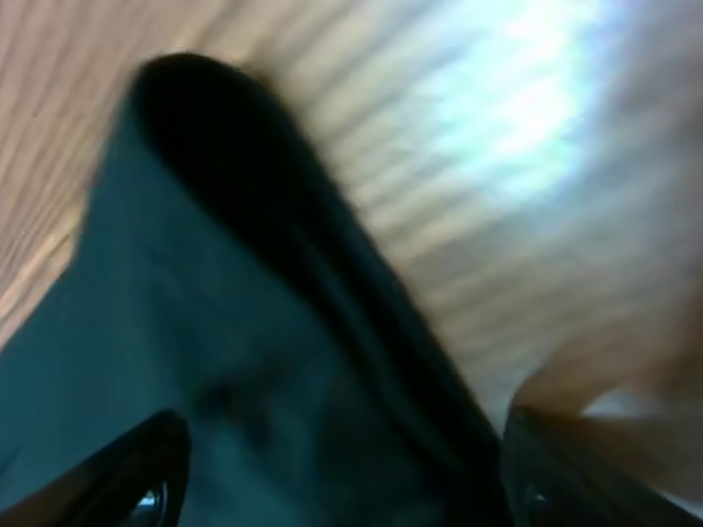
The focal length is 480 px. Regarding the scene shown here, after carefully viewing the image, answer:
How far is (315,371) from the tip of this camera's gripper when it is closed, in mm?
19

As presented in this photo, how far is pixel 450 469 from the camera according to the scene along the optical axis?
4.01 inches

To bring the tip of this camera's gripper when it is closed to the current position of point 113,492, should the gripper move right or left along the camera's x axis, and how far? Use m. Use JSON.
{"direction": "left", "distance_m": 0.032}

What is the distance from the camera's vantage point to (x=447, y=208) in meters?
0.09

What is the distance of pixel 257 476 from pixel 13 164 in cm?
13.4

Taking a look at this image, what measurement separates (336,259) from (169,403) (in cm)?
8.0

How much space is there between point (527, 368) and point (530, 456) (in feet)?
0.06

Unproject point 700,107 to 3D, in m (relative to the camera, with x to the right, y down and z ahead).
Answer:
(0.050, -0.022, 0.067)

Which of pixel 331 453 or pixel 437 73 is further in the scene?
pixel 331 453

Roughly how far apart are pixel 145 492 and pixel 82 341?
0.10 metres

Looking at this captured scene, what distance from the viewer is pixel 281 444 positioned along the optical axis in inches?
4.79

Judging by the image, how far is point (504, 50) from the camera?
0.255ft

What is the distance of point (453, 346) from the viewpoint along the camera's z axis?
98mm

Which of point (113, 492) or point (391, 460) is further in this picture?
point (391, 460)

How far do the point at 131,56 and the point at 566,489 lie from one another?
133 millimetres

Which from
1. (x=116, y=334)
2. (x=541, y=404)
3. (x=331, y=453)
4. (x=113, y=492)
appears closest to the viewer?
(x=113, y=492)

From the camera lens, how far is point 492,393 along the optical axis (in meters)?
0.10

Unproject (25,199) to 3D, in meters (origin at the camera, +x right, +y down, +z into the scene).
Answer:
(-0.115, -0.022, 0.164)

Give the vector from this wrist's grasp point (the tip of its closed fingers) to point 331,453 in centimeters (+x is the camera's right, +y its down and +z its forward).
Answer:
(-0.3, 1.1, 2.0)

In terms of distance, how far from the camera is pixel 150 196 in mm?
120

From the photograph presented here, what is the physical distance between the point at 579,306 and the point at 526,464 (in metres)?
0.03

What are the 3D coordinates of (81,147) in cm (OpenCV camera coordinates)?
(-8.1, -3.5, 14.0)

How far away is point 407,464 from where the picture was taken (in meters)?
0.11

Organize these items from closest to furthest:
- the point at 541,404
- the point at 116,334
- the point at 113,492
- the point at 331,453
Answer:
the point at 113,492, the point at 541,404, the point at 331,453, the point at 116,334

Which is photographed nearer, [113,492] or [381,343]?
[113,492]

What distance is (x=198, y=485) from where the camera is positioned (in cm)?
14.3

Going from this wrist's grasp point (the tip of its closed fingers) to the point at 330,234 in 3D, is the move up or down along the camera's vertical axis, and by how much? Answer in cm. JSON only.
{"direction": "up", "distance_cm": 4.0}
